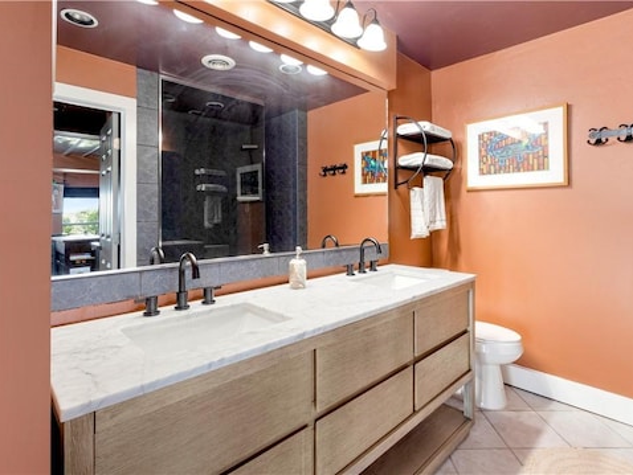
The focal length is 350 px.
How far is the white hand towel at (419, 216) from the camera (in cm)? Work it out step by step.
Edges: (418, 187), (420, 238)
Real span ~ 34.2 cm
Span in the image = sqrt((420 - 418)**2 + (238 - 187)**2) = 51 px
Distance from the camera = focal length * real span / span in the image = 350 * 34.2 / 51 = 234.7 cm
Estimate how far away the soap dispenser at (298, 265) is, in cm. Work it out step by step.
Edges: (298, 246), (297, 289)
Real span ~ 19.5 cm
Span in the image = sqrt((298 - 297)**2 + (289 - 246)**2) = 43 px
Distance from the camera = focal length * real span / span in the image = 350 * 19.5 / 43 = 158.7 cm
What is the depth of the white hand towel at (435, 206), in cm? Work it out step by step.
Edges: (433, 176), (437, 230)
Real span ~ 38.0 cm
Span in the image = sqrt((437 - 433)**2 + (230 - 176)**2) = 54 px
Distance from the camera = focal length * real span / span in the image = 350 * 38.0 / 54 = 246.3 cm
